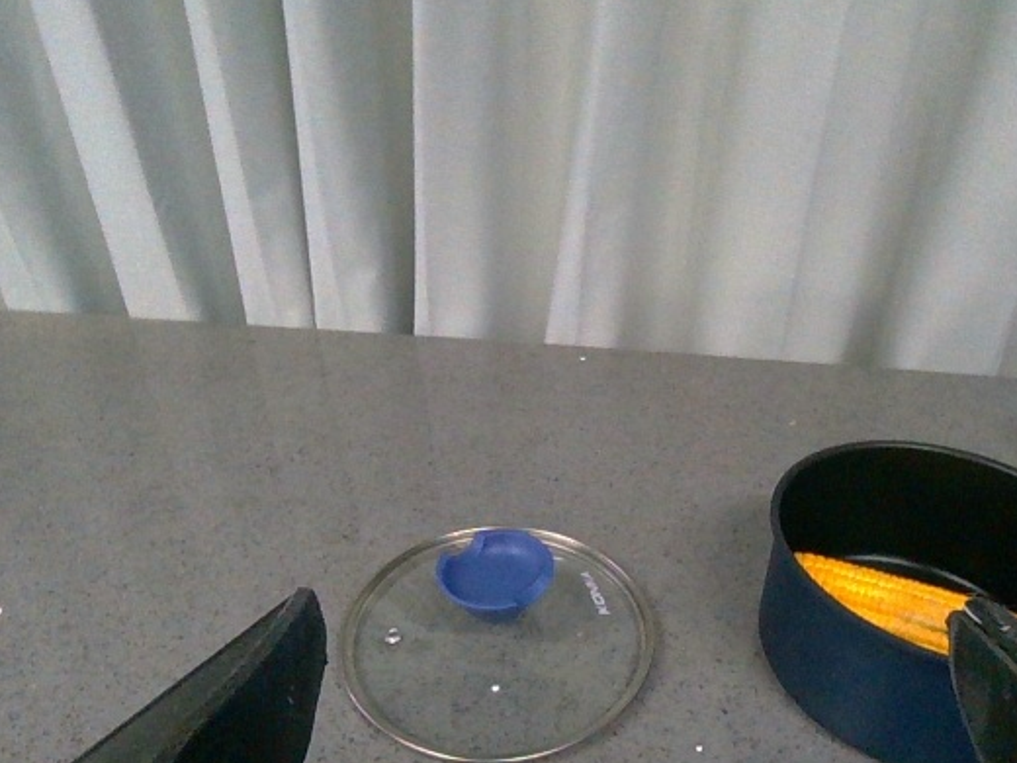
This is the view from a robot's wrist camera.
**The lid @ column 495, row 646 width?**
around 11.8 centimeters

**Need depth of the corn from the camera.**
around 39.6 centimeters

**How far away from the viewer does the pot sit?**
around 44.8 centimeters

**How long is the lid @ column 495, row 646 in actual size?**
around 16.7 centimeters

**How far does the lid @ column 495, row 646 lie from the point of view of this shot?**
around 42.0 centimeters

